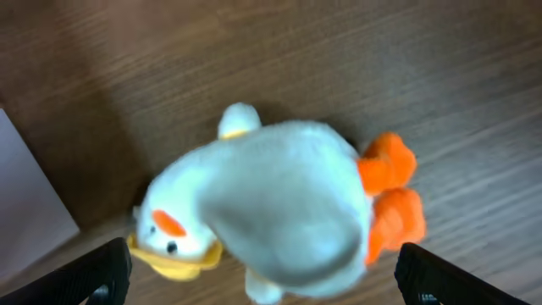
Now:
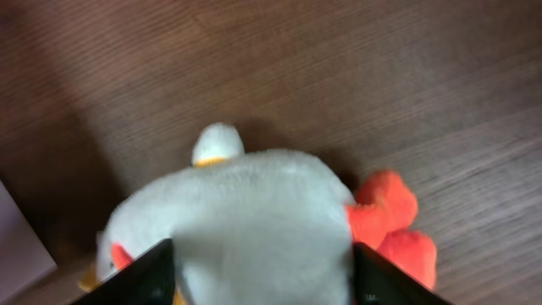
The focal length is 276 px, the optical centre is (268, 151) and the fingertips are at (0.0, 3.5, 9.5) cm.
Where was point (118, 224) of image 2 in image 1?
[158, 193]
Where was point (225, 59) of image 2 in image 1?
[240, 50]
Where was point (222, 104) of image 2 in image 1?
[236, 89]
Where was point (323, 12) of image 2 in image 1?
[326, 13]
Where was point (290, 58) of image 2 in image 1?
[297, 51]
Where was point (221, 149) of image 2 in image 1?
[244, 124]
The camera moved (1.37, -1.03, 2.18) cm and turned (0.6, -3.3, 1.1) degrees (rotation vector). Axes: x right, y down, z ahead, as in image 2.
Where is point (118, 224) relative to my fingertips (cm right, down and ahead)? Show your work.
Same point in image 1: (158, 193)
Lens distortion: small
With the camera's turn undone = (158, 193) rotated by (-0.6, 3.3, -1.1) degrees = (177, 197)
Parallax in x = 177 − 118 = 59 px
Pixels from centre = 177 − 268 = -91 px
Depth = (focal length × move right − pixels from centre × move ahead) / parallax = (276 × 1.37 − (-91) × 2.18) / 59 = (378.12 − (-198.38)) / 59 = 576.5 / 59 = 9.8 cm
Right of the camera = (x − centre x) × depth / focal length = (118 − 268) × 9.8 / 276 = -5.3 cm
Down from the camera = (y − centre y) × depth / focal length = (224 − 151) × 9.8 / 276 = 2.6 cm
From the fingertips = (right, down, depth) − fingertips = (-5.3, 2.6, 9.8) − (0.0, 3.5, 9.5) = (-5.3, -0.9, 0.3) cm
Would the fingertips close on that exact spot? no
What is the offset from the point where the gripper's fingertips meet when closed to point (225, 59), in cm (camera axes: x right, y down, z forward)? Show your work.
Same point in image 1: (240, 50)
Lens distortion: small
With the camera's turn undone = (240, 50) rotated by (-0.6, 3.3, -1.1) degrees = (254, 54)
Parallax in x = 254 − 225 = 29 px
Pixels from centre = 254 − 268 = -14 px
Depth = (focal length × move right − pixels from centre × move ahead) / parallax = (276 × 1.37 − (-14) × 2.18) / 29 = (378.12 − (-30.52)) / 29 = 408.64 / 29 = 14.1 cm
Right of the camera = (x − centre x) × depth / focal length = (225 − 268) × 14.1 / 276 = -2.2 cm
Down from the camera = (y − centre y) × depth / focal length = (59 − 151) × 14.1 / 276 = -4.7 cm
From the fingertips = (right, down, depth) − fingertips = (-2.2, -4.7, 14.1) − (0.0, 3.5, 9.5) = (-2.2, -8.2, 4.6) cm
Would the fingertips close on that exact spot? no
